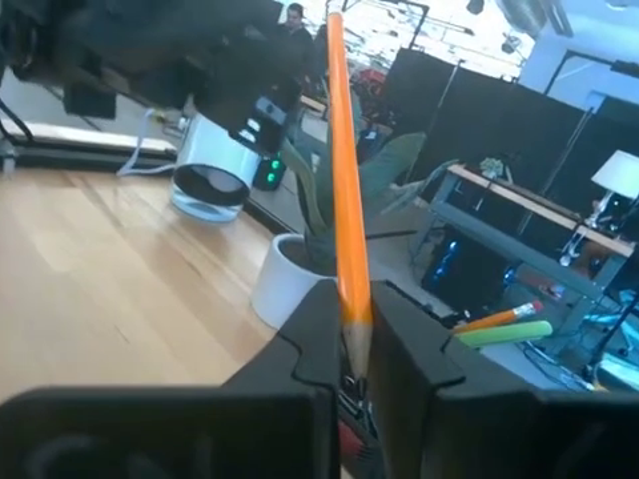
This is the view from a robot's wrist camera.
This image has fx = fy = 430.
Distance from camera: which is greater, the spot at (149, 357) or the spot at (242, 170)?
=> the spot at (242, 170)
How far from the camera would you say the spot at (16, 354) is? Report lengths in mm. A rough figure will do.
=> 305 millimetres
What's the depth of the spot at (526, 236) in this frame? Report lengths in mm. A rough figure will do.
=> 2896 millimetres
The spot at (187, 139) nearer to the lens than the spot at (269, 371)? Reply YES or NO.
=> NO
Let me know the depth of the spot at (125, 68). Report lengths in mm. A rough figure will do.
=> 206 millimetres
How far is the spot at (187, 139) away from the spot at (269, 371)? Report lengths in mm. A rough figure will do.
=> 595 millimetres
